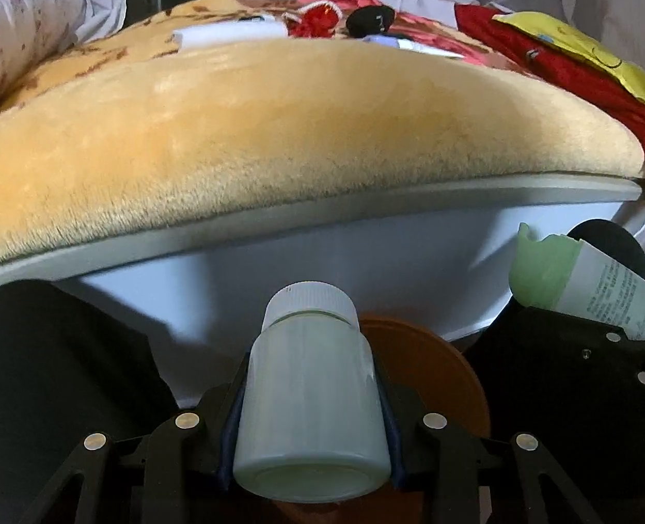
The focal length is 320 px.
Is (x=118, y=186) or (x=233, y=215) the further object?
(x=233, y=215)

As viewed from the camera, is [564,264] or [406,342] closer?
[564,264]

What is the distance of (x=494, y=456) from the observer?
6.3 cm

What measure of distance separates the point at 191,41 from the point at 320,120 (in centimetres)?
20.2

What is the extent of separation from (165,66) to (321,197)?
13.3cm

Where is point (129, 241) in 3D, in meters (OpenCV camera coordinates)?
(-0.103, -0.013, 0.149)

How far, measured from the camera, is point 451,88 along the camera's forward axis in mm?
160

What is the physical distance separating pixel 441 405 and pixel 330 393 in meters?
0.337

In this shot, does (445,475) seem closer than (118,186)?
Yes

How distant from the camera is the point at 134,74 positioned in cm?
15.1

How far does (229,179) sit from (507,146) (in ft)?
0.559

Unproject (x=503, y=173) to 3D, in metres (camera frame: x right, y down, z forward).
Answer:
(0.130, -0.066, 0.196)

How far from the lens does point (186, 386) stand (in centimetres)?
35.2

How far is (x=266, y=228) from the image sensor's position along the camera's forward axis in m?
0.178

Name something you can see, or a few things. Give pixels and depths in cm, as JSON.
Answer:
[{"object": "bin", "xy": [435, 363], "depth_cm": 33.6}, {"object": "vial", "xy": [311, 389], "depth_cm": 7.4}, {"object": "bed", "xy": [259, 121], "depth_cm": 13.2}]

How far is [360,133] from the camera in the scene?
0.480 ft

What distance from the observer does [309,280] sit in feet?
0.869

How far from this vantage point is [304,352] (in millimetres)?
86
